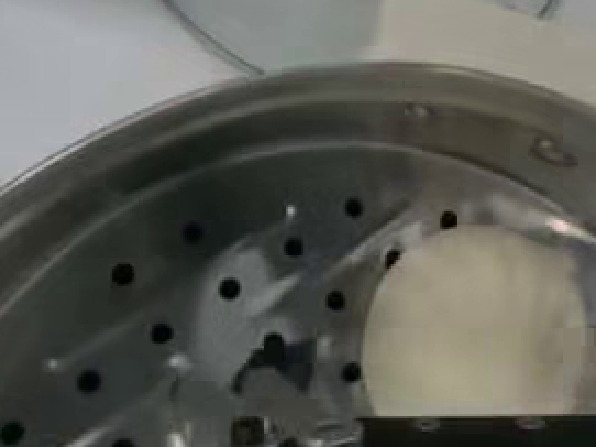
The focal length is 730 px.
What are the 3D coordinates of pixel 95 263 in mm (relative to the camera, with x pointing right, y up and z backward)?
(-60, -12, -237)

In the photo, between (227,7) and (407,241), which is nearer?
(407,241)

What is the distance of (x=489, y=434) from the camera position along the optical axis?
0.155 m

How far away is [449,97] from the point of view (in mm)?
221

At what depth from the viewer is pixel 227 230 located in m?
0.243

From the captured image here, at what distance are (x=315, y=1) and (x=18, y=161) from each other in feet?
0.581

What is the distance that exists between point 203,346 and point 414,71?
111mm

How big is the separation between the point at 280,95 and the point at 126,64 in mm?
206

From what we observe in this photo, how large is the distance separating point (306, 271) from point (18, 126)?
0.208 m

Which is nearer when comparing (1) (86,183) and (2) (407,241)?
(1) (86,183)

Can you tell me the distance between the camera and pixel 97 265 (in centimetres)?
23.7

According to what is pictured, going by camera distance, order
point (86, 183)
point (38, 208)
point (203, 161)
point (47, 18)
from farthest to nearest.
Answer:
1. point (47, 18)
2. point (203, 161)
3. point (86, 183)
4. point (38, 208)

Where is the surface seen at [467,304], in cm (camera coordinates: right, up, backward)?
(5.8, -2.8, -24.4)

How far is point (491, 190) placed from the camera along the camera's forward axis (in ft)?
0.805

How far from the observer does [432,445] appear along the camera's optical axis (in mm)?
154

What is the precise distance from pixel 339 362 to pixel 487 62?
0.120 metres

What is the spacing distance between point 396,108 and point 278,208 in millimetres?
51

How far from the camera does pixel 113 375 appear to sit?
23.8 cm

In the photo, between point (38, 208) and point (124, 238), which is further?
point (124, 238)

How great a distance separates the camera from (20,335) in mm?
232

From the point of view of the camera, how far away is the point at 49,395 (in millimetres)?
235

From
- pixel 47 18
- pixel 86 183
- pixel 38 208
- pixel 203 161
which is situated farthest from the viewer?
pixel 47 18

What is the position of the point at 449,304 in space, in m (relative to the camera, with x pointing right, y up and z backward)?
(0.052, -0.028, -0.245)
